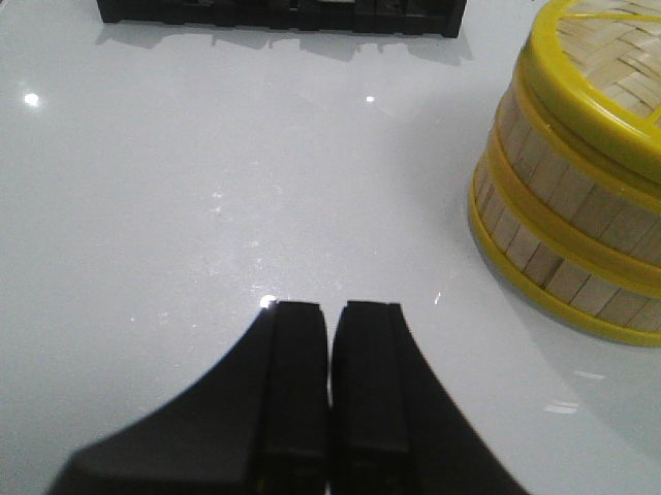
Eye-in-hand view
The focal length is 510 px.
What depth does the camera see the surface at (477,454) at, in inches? 2.9 in
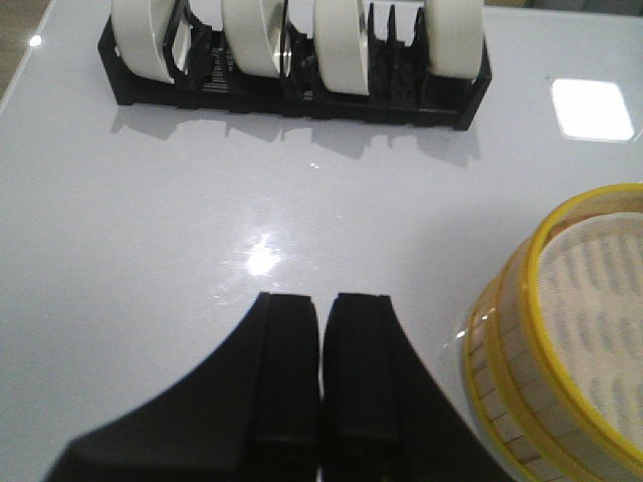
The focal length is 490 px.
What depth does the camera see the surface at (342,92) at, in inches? 21.8 in
